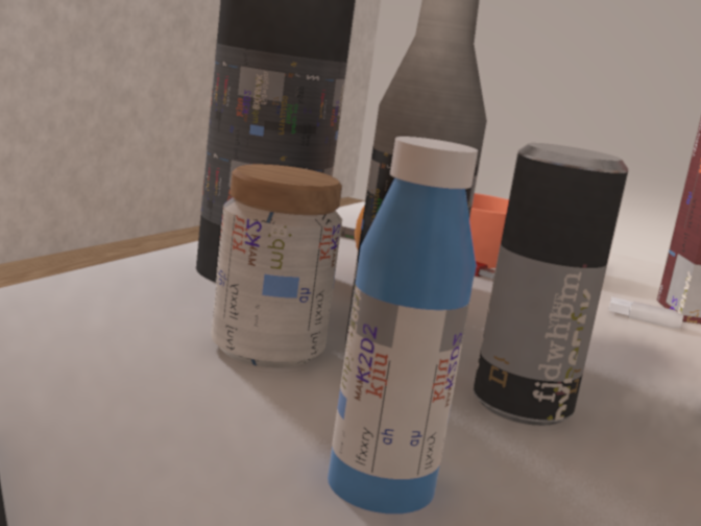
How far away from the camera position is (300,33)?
51.2 centimetres

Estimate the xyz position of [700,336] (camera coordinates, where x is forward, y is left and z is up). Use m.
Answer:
(0.593, -0.254, -0.053)

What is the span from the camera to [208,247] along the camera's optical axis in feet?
1.840

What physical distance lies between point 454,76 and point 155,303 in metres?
0.225

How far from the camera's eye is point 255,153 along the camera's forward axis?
530 mm

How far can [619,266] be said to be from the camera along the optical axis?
778 mm

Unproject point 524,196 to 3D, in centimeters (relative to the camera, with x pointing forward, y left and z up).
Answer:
(38.6, -8.2, 3.1)

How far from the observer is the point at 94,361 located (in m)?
0.411

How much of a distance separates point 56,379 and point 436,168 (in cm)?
21.3

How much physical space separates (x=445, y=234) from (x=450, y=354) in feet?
0.150

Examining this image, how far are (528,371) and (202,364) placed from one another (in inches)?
6.45

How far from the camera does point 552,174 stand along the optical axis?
374 millimetres

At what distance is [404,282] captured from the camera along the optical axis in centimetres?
29.0

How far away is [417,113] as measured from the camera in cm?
42.4

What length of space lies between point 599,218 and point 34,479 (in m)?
0.261

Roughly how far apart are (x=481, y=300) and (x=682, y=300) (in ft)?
0.517

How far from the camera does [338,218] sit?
0.432 meters

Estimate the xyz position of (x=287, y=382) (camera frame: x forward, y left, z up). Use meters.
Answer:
(0.418, 0.032, -0.060)
